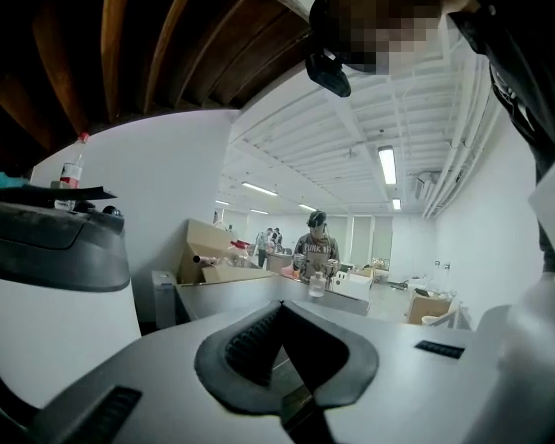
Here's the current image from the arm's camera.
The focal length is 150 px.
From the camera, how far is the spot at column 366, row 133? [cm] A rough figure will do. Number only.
176
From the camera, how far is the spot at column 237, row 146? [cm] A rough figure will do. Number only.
232
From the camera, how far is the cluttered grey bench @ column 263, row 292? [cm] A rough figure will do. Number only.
58
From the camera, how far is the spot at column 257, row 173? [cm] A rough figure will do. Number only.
361
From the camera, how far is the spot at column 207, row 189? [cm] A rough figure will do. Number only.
147
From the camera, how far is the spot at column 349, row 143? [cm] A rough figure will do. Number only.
208
